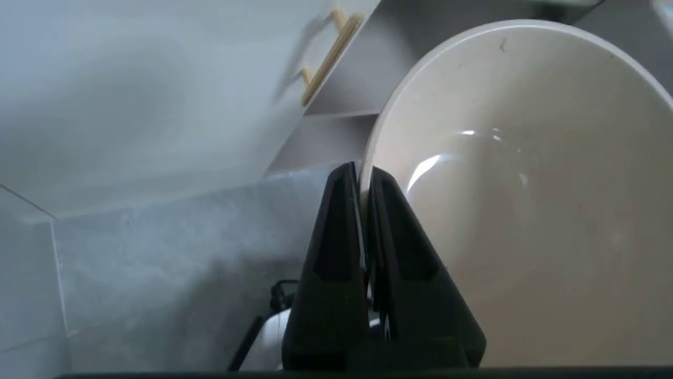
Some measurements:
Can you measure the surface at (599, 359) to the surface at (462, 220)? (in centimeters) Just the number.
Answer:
7.5
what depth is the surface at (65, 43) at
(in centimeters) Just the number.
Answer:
22.6
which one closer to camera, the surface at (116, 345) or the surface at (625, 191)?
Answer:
surface at (625, 191)
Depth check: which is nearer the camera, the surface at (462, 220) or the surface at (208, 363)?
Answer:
surface at (462, 220)
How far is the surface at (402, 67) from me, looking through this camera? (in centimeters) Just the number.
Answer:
70.3
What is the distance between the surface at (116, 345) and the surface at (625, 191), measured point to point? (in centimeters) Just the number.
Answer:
87.9
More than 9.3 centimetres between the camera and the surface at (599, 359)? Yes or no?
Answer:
Yes
